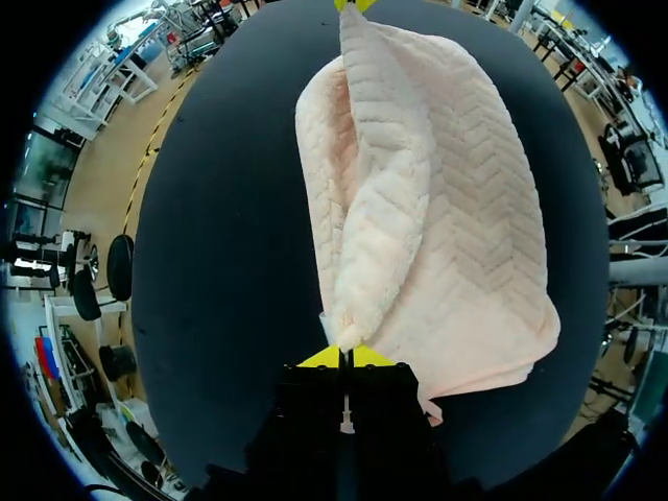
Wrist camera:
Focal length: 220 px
Please report the distance between the lens and the surface at (405, 183). Answer: I'd say 0.110 m.
Tell me if the surface at (386, 327) is nearer to the camera than 0.16 m. True or false? Answer: True
Give me the depth of the surface at (348, 330). Answer: 0.107 m from the camera.
what depth is the surface at (227, 111) at Answer: It's about 0.183 m away.
Say how far the surface at (348, 330) is from the surface at (227, 111). Answer: Just about 0.254 m.
Find the distance between the surface at (503, 185) and the camera. Answer: Around 0.124 m.
What is the distance between the camera and the surface at (288, 160)? Answer: Somewhere near 0.172 m.
